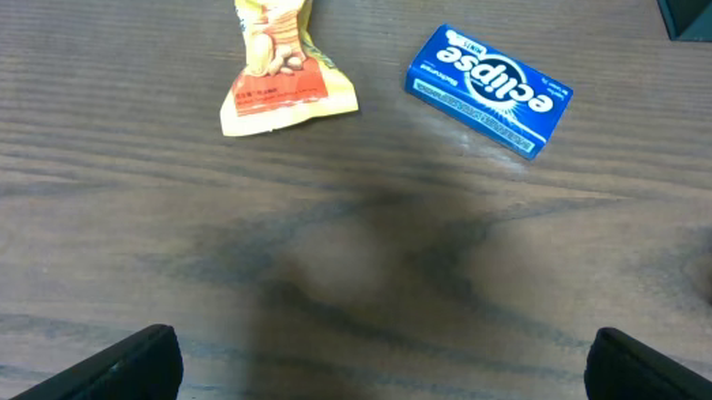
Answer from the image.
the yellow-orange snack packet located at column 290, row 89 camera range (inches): 8
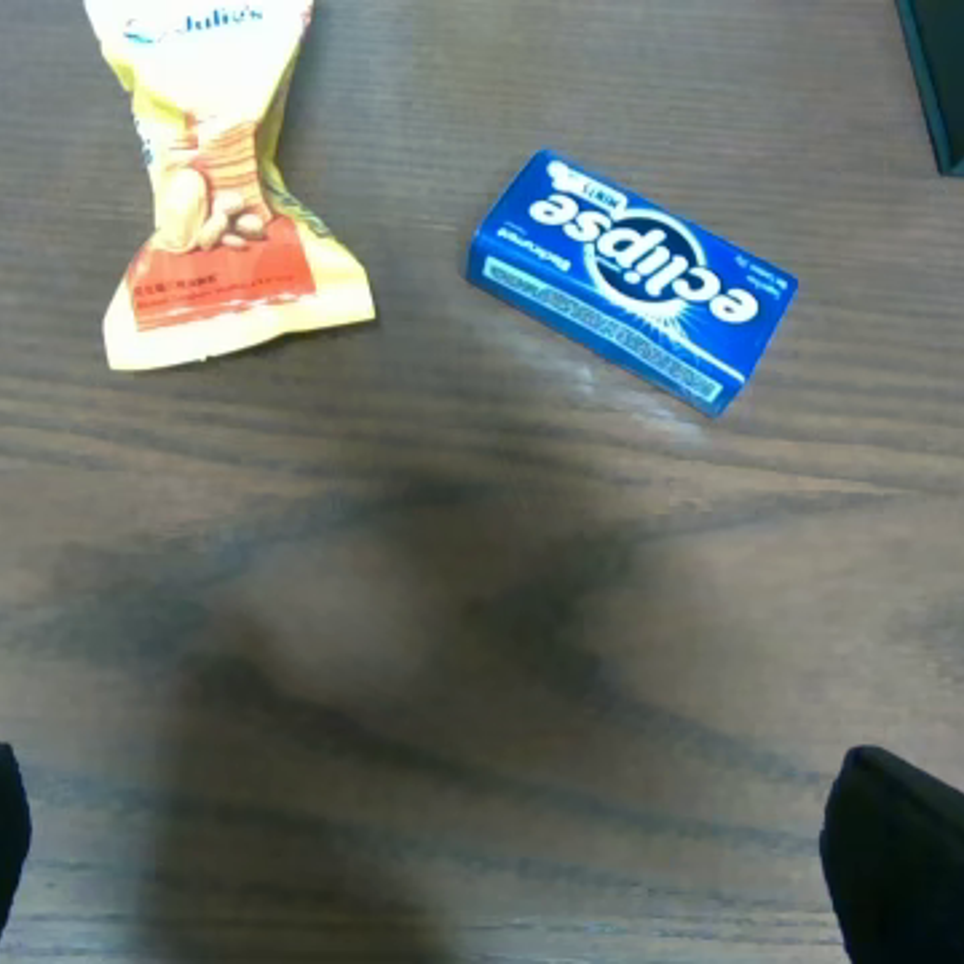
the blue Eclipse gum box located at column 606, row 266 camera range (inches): 8
